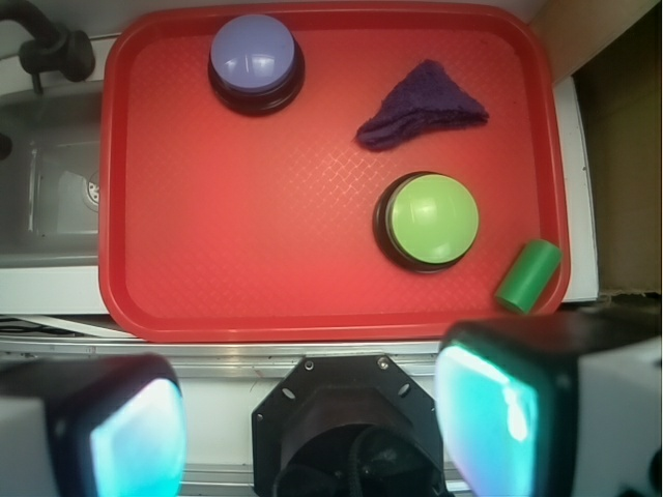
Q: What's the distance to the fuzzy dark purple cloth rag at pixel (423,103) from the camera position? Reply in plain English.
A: 28.3 cm, roughly.
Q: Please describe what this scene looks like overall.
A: A red tray sits beside a grey sink with a dark tap, seen from above. On the tray are two round push buttons, one pale purple and one lime green, along with a dark purple cloth and a green cylinder. Along the bottom are metal rails, a black mounting plate and two dark gripper parts with glowing bluish surfaces.
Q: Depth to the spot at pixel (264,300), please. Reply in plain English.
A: I'd estimate 29.7 cm.
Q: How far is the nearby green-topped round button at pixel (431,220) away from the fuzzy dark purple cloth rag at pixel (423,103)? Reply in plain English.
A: About 10.1 cm.
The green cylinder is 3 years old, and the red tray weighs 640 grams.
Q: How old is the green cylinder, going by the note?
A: 3 years old
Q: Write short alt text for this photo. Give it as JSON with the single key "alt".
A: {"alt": "Top view of a red tray holding two round buttons, a purple cloth and a green cylinder, next to a sink"}
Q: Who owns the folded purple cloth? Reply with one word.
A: Unknown
